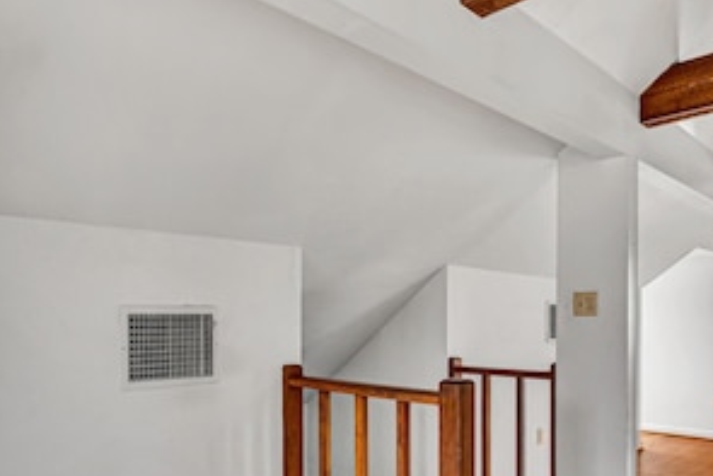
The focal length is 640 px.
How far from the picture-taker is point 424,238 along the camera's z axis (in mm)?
3384

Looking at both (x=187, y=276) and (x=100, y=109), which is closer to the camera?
(x=100, y=109)

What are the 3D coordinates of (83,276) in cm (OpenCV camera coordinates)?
(-96, 15, 222)

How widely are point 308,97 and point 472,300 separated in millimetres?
2137

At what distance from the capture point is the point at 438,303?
3.79m

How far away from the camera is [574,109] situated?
2.60 m

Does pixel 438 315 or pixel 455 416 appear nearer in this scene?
pixel 455 416

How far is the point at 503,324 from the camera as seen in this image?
14.0 ft

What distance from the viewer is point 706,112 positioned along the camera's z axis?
3023mm

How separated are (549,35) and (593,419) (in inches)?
66.9

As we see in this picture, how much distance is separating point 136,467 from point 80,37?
147cm

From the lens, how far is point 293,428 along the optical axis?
2751 mm

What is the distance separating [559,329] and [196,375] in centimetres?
177

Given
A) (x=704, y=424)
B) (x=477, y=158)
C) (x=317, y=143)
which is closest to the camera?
(x=317, y=143)

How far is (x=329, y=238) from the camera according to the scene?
300cm

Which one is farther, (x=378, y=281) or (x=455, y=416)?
(x=378, y=281)

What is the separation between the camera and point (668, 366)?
21.6 ft

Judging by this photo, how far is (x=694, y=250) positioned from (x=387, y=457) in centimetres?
384

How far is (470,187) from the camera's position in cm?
320

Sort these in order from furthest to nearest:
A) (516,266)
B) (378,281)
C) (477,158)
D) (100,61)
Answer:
(516,266), (378,281), (477,158), (100,61)

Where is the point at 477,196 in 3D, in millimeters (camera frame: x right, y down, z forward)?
(612, -188, 3314)

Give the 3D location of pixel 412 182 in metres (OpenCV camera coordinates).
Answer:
(0.25, -0.23, 2.92)

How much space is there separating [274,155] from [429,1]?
787 millimetres
